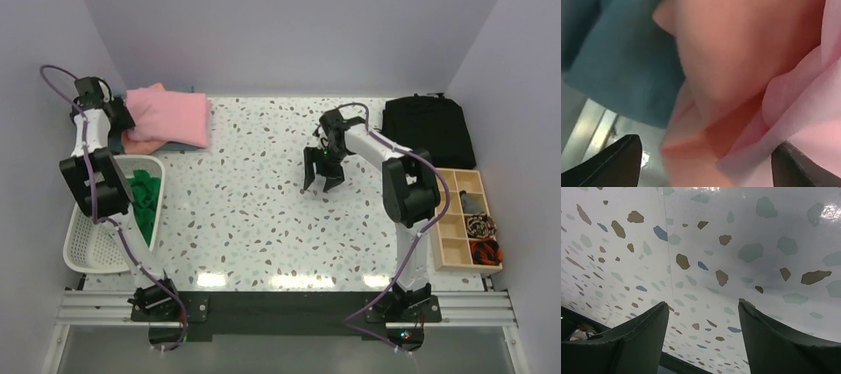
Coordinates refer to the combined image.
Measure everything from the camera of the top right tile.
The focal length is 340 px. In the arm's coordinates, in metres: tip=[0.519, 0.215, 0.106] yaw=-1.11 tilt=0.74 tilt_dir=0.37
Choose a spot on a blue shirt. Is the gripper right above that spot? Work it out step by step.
Blue shirt: pixel (635, 49)
Where the gripper would land: (704, 136)
Offset right in the picture: about -0.035 m
Offset up in the picture: about 0.041 m
Picture right, in the arm's axes = (cos(yaw), sin(yaw)) = (cos(-1.11), sin(-1.11)) = (0.445, -0.896)
Picture up, in the arm's axes = (-sin(yaw), cos(yaw)) = (0.896, 0.445)
Move = offset right * picture right + offset up * picture up = -0.035 * (0.445, -0.896) + 0.041 * (0.896, 0.445) = (0.021, 0.050) m
Goal = tip + move = (0.519, 0.215) + (0.021, 0.050) = (0.540, 0.265) m
Distance to move = sqrt(0.021^2 + 0.050^2) = 0.054 m
Lined up (within 0.02 m)? 0.054 >= 0.02, so no
